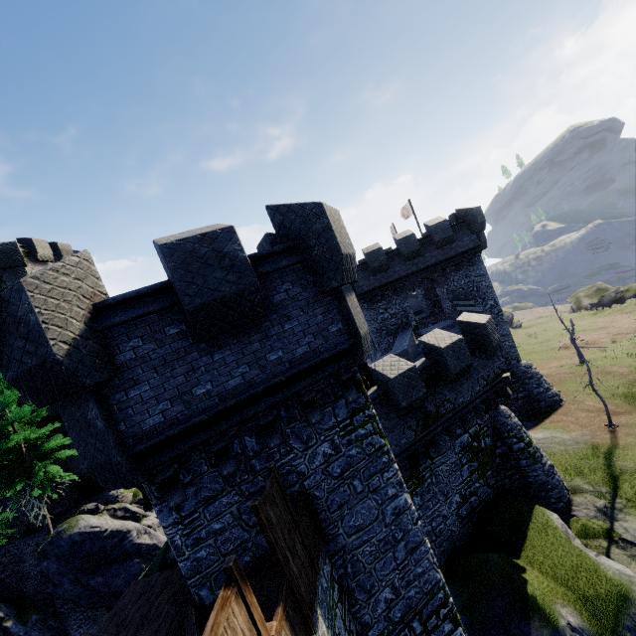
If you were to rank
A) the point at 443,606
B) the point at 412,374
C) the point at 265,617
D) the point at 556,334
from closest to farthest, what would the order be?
the point at 265,617 → the point at 443,606 → the point at 412,374 → the point at 556,334

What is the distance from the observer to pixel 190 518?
5934 mm

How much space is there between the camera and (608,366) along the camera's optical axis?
2511 cm

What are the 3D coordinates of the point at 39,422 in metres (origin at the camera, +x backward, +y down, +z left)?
(-24.28, 8.01, 21.28)

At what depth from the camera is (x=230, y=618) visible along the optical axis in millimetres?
3391

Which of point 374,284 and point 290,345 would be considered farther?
point 374,284

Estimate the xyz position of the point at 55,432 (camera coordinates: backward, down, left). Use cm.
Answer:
(-2412, 871, 1994)

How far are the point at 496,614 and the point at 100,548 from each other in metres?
21.9

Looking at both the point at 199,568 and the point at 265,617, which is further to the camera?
the point at 199,568

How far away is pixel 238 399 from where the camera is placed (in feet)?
19.7

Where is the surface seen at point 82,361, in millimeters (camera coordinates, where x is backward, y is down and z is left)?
(-4914, 668, 3632)

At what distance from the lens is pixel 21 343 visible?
188 inches

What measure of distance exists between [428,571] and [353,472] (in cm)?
329

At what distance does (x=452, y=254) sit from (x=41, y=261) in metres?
32.2

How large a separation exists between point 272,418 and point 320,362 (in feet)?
4.92

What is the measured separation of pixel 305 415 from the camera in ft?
23.0

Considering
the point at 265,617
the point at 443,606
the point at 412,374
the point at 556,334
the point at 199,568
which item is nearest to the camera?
the point at 265,617

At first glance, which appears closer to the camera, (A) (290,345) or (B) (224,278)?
(B) (224,278)

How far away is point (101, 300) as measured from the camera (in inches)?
214

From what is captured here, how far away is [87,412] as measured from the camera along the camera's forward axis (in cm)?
512

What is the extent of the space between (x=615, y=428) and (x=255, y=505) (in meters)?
23.3

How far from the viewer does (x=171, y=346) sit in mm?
5719

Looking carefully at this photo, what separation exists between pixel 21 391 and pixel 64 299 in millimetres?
1699
